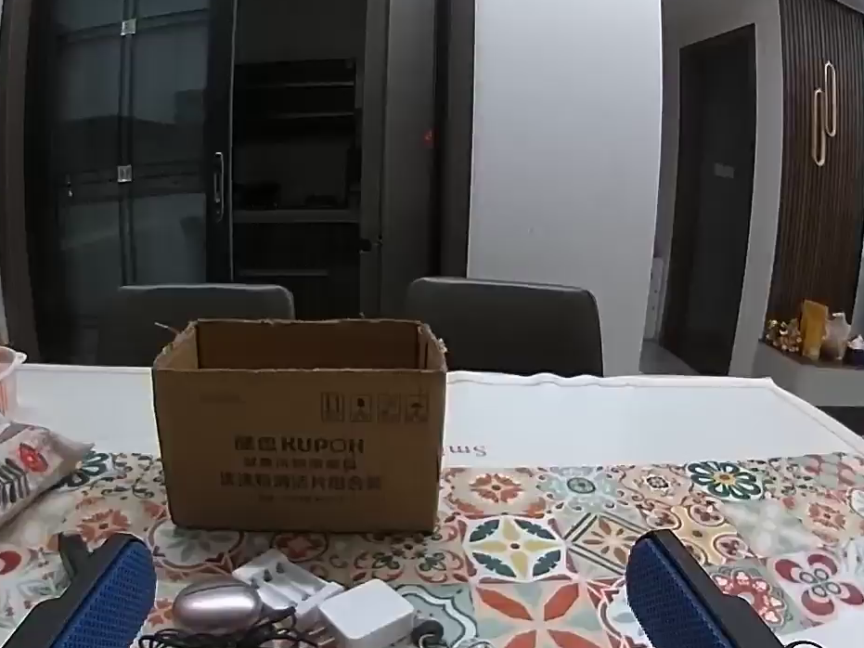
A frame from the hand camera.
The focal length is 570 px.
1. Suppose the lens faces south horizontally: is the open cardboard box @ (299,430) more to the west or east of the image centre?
east
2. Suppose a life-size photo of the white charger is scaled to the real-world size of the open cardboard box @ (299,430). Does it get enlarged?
yes
